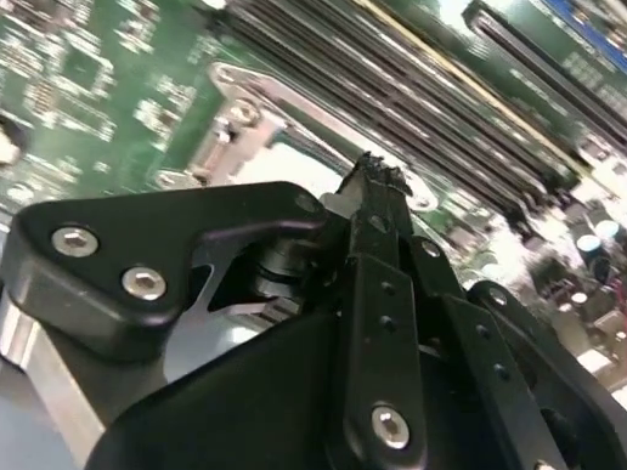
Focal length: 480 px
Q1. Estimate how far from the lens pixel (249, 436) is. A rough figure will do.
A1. 62 millimeters

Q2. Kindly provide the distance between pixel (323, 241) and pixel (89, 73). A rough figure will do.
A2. 126 millimeters

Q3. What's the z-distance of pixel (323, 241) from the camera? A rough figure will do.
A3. 112 millimeters

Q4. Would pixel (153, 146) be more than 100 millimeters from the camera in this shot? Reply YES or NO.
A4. YES

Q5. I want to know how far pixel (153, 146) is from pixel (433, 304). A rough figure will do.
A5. 142 millimeters

